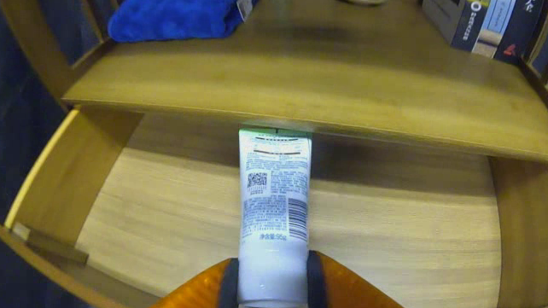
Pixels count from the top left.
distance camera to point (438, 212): 10.4 inches
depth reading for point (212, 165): 12.5 inches
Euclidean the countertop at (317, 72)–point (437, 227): 8.7 inches
